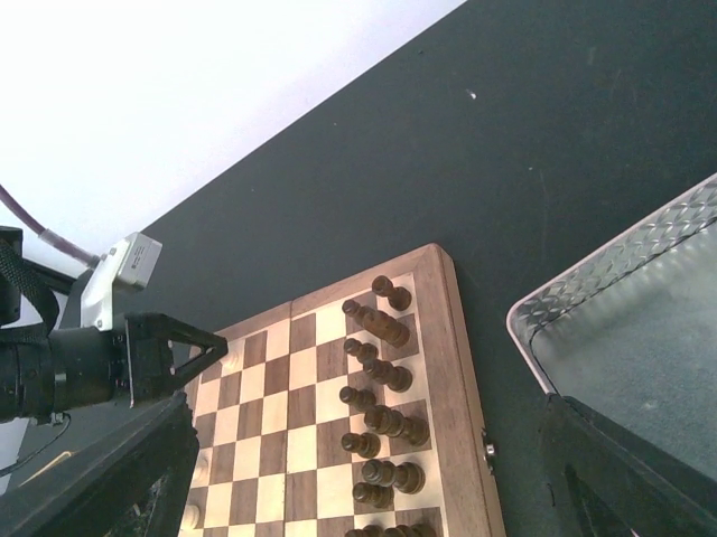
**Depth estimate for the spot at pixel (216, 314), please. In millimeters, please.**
498

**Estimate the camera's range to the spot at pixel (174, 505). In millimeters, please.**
84

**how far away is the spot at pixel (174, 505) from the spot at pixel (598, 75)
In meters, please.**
0.385

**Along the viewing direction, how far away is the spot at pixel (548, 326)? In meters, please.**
0.271

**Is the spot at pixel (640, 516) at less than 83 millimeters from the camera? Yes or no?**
Yes.

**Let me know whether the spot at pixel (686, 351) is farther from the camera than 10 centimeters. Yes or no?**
Yes.

